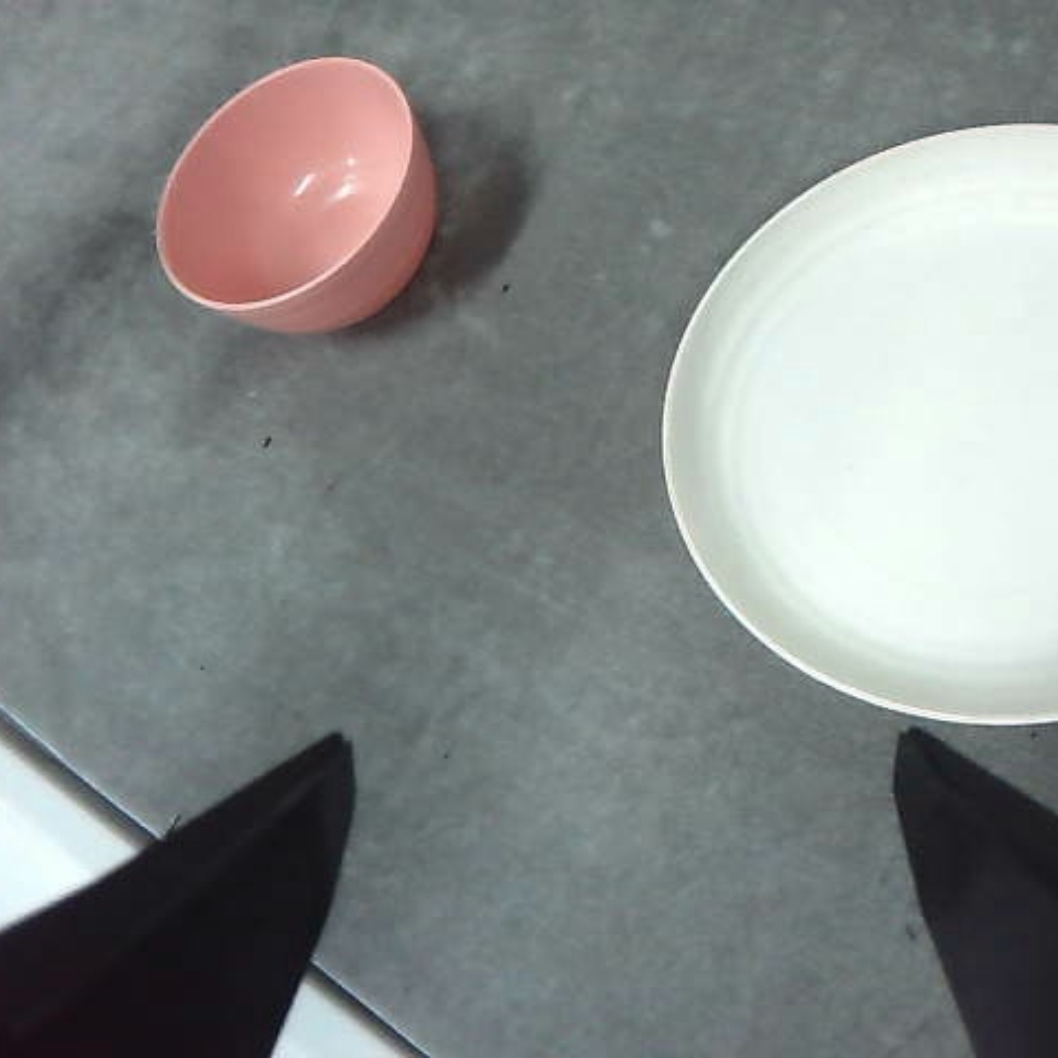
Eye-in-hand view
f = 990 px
Estimate the bowl at [294, 221]'s real width, not how big it looks in the image. Report lengths in inches.
The real-world width of the bowl at [294, 221] is close to 4.6 inches.
quick check: the white plate or the bowl at [294, 221] closer to cam?
For the white plate versus the bowl at [294, 221], closer to the camera is the white plate.
